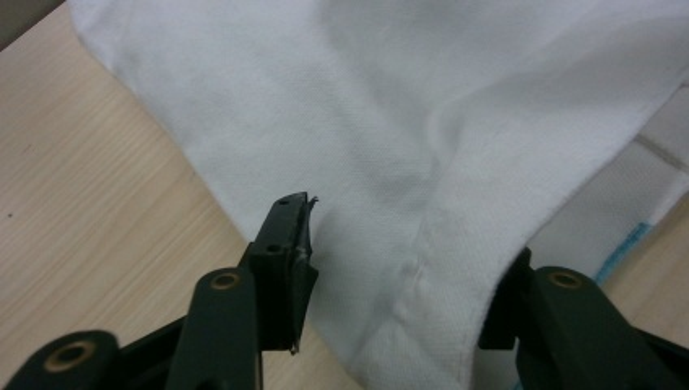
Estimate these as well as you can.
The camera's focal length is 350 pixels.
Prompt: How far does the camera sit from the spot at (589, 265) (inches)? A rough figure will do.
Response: 4 inches

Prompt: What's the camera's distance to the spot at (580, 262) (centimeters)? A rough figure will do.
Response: 11 centimeters

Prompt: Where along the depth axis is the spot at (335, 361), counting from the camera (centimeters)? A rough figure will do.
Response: 11 centimeters

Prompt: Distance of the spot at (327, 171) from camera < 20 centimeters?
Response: yes

